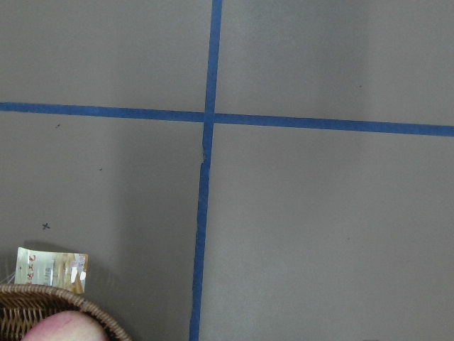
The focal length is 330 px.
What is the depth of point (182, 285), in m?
0.336
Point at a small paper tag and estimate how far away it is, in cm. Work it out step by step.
Position in the image: (52, 268)
Edge pixels: (16, 265), (85, 274)
Span in pixels = sqrt((85 - 16)**2 + (274 - 265)**2) = 70 px
Real span ~ 7.2 cm
Distance from the camera = focal length * real span / span in pixels = 330 * 7.2 / 70 = 33.9 cm
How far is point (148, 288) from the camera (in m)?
0.339
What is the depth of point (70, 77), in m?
0.343
